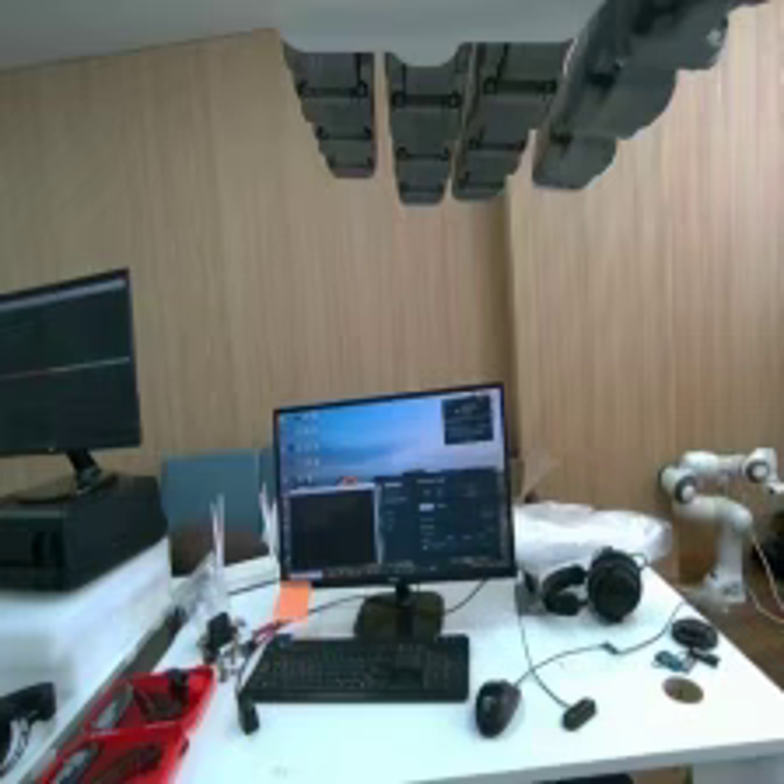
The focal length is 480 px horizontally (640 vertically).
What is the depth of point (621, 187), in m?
2.55
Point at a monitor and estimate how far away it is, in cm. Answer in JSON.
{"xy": [404, 491], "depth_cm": 108.9}
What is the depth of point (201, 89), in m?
2.68
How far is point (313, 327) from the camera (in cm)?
271.4
